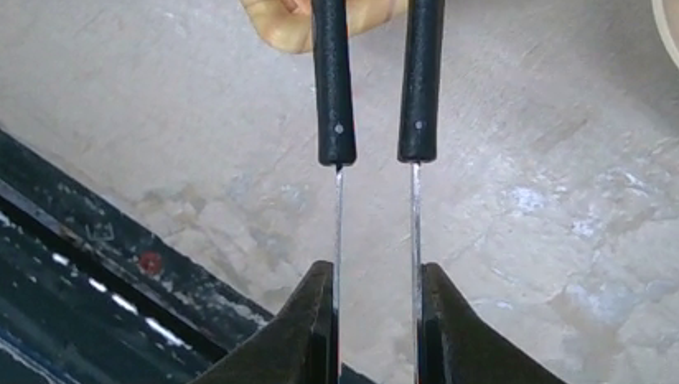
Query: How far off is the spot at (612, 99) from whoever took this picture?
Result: Approximately 22.0 cm.
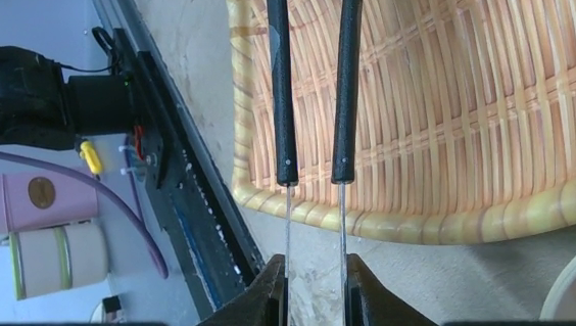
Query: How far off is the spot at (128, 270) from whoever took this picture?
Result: Approximately 69.3 cm.
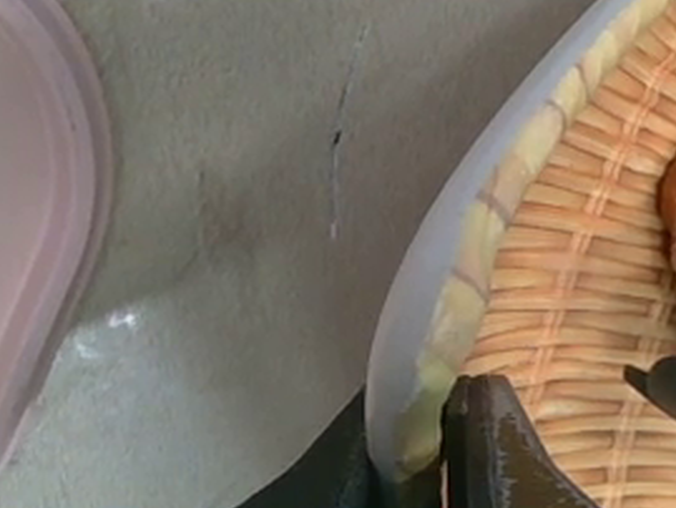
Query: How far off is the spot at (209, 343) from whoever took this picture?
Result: Approximately 17.9 cm.
